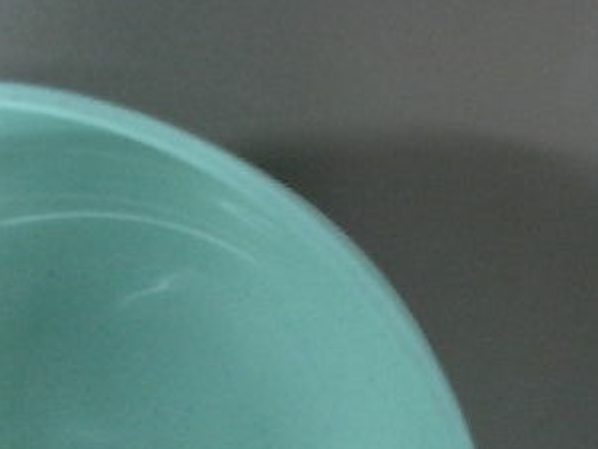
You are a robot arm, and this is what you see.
| the surface at x=170, y=62 camera range | 19 centimeters |
| sensor-to-surface at x=305, y=72 distance | 19 centimeters |
| the surface at x=475, y=284 z distance from camera | 19 centimeters |
